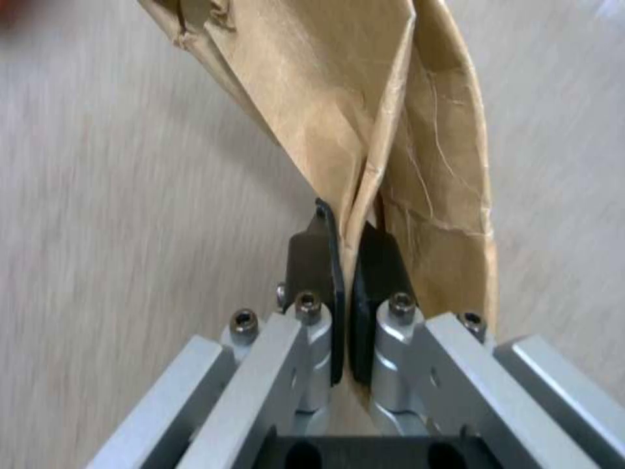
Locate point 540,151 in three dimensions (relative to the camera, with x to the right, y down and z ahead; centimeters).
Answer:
(17.6, -5.0, 24.7)

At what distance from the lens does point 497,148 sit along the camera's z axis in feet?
0.766

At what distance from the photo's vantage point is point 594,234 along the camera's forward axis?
21.8 centimetres

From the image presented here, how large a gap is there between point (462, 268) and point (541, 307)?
0.272 ft

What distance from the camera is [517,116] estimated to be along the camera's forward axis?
0.858 ft

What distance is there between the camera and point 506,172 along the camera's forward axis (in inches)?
8.81

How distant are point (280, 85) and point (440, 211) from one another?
7.9 centimetres

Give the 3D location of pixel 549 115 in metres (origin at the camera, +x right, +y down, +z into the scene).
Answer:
(0.204, -0.078, 0.274)

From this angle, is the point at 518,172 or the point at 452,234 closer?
the point at 452,234

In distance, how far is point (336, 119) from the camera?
13.7 centimetres

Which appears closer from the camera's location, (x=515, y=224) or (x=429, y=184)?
(x=429, y=184)

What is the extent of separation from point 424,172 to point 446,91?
2.5 cm

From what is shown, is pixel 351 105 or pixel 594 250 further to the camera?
pixel 594 250

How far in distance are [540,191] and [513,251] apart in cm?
6.1

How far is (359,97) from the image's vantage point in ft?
0.434

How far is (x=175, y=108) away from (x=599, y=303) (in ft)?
0.920

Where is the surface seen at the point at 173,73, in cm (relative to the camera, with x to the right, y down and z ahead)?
(-9.4, -8.2, 21.3)

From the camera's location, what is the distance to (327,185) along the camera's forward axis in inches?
5.31

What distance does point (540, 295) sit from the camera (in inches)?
7.08

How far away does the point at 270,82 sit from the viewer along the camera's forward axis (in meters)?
0.139

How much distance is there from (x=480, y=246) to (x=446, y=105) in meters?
0.043
